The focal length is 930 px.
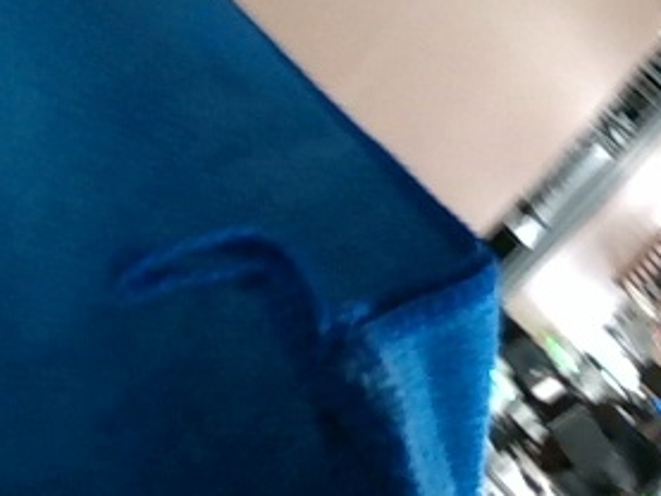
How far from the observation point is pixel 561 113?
1.438 m

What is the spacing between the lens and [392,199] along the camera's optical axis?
0.600 ft

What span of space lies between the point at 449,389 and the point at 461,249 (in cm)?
2.6

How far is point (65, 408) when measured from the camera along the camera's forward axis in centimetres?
20.1

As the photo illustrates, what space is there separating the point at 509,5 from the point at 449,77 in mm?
102

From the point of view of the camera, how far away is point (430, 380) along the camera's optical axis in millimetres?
161

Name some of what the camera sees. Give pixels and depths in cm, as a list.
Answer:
- towel (91,265): 21.2 cm

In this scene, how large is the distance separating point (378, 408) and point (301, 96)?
0.097 meters

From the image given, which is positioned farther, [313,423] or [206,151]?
[206,151]

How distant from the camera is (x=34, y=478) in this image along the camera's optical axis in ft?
0.646

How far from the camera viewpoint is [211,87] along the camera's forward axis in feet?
0.732

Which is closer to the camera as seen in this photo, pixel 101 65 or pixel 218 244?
pixel 218 244

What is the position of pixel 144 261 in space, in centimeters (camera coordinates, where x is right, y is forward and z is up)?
(-3.7, 20.1, -0.3)

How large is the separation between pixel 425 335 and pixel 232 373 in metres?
0.044

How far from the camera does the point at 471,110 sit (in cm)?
116.4

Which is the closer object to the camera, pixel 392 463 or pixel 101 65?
pixel 392 463

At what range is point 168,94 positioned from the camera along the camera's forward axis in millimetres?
223

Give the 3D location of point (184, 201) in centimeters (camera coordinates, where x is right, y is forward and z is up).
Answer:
(-2.9, 20.0, 0.9)
